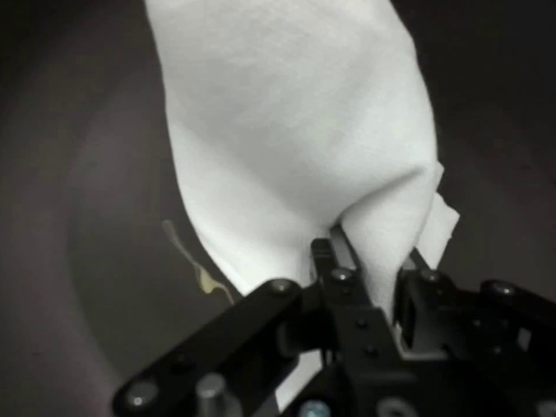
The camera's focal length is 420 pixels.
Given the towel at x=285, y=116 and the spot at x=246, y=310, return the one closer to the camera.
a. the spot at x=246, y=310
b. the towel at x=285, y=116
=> a
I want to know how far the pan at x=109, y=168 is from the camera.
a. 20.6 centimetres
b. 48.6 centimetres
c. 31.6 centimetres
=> a
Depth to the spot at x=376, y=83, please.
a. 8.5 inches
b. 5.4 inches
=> b
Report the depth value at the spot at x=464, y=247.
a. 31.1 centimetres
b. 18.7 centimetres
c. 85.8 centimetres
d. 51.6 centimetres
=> b
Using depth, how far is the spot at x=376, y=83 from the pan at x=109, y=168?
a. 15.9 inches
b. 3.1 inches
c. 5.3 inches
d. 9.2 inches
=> c
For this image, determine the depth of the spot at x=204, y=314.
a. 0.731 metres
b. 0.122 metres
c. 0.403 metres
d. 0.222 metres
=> d
